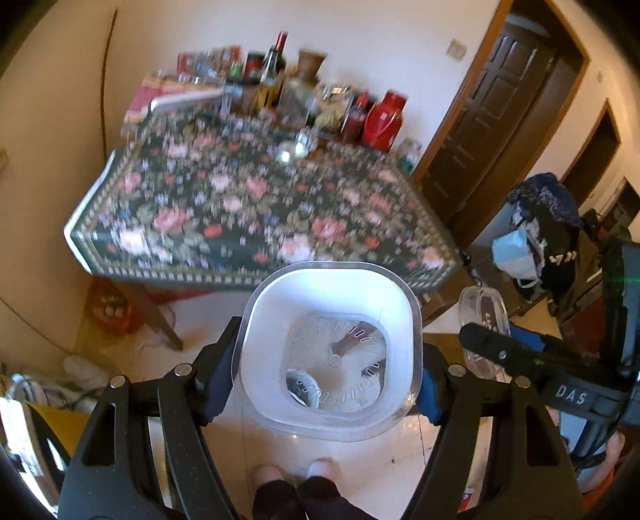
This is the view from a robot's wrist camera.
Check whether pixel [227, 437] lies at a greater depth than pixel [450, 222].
no
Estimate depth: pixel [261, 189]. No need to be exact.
It's about 43 cm away.
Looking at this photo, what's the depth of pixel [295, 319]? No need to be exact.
About 13 cm.
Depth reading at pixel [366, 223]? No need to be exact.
Close to 45 cm.
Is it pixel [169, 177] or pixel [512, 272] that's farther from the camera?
It would be pixel [512, 272].
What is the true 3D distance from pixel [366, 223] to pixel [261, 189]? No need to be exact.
My estimate is 20 cm.
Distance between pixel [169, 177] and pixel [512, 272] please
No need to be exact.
Around 168 cm, point to point.
